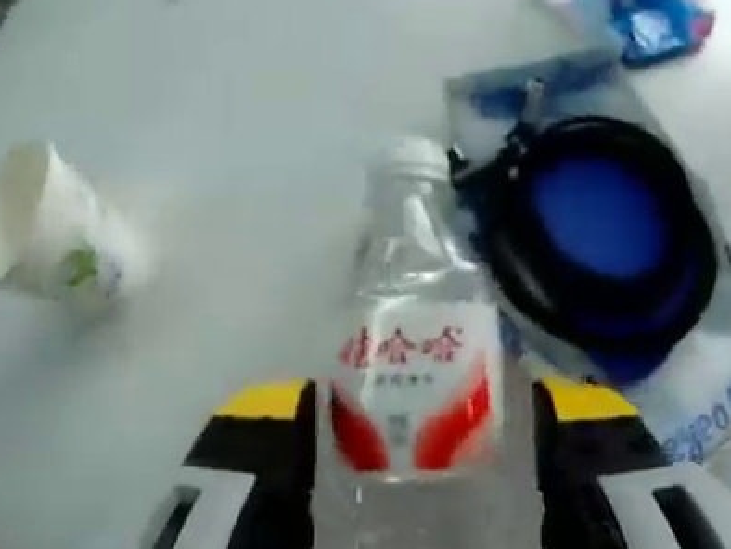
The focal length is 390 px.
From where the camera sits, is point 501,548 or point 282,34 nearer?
point 501,548

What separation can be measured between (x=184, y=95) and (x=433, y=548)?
11.13 inches

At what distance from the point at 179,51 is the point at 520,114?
248 mm

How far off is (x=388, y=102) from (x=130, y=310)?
0.579 feet

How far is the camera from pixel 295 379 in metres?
0.160

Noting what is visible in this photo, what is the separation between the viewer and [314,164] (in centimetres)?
18.9

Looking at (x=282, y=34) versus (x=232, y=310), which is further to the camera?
(x=282, y=34)

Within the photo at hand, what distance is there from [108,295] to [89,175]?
0.105m

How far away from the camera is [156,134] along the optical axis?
21.4 cm

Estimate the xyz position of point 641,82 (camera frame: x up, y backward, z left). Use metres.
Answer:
(0.115, -0.177, -0.168)

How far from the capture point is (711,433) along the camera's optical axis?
10.4 centimetres

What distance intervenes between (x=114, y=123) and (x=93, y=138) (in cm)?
2.1

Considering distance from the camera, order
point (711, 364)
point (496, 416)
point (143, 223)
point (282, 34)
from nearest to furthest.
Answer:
point (496, 416) → point (711, 364) → point (143, 223) → point (282, 34)

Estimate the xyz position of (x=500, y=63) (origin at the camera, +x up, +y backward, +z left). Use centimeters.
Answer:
(12.0, -19.2, -7.5)

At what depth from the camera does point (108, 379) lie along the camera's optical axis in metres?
0.172

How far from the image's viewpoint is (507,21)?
203mm

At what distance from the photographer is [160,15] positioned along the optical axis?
0.264m

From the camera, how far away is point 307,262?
174mm

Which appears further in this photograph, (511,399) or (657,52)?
(657,52)

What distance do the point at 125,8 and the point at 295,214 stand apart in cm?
34.9

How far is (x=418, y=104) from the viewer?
190 millimetres

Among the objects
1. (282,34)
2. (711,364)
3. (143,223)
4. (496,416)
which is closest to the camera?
(496,416)

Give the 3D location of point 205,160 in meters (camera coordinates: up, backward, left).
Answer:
(0.060, -0.201, 0.091)
